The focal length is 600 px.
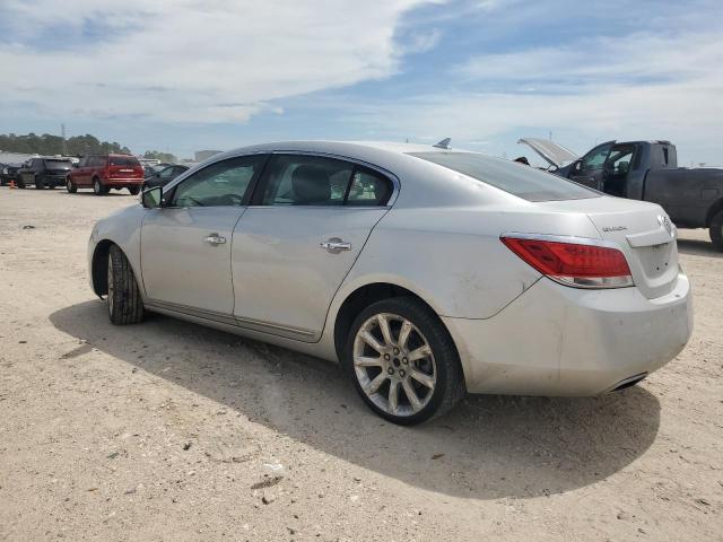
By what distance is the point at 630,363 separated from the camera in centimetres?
275

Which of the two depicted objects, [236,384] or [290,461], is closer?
[290,461]

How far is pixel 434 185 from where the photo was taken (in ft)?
10.6

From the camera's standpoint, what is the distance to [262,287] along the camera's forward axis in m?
3.80

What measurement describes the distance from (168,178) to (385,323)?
2190 cm

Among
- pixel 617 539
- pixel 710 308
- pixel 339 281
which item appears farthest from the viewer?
pixel 710 308

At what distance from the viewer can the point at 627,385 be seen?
295 cm

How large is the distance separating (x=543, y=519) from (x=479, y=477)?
1.30ft

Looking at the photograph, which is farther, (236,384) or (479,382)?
(236,384)

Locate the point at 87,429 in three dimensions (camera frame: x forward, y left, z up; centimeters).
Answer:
(316, 144, -83)

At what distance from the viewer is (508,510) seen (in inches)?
99.6

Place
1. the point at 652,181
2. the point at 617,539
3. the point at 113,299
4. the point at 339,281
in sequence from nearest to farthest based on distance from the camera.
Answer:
1. the point at 617,539
2. the point at 339,281
3. the point at 113,299
4. the point at 652,181

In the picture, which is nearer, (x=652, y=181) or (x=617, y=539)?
(x=617, y=539)

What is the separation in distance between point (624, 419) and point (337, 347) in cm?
167

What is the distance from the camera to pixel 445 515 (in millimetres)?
2484

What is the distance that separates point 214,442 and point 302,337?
0.86 metres

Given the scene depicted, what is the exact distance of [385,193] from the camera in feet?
11.0

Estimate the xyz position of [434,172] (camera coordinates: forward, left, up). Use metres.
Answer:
(3.29, -0.40, 0.54)

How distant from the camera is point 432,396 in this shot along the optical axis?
3084 mm

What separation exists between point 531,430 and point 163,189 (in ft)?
10.8

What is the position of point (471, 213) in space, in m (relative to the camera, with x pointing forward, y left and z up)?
(2.99, -0.55, 0.28)

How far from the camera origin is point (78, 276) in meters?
7.19

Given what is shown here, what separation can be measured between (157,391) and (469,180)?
2251mm
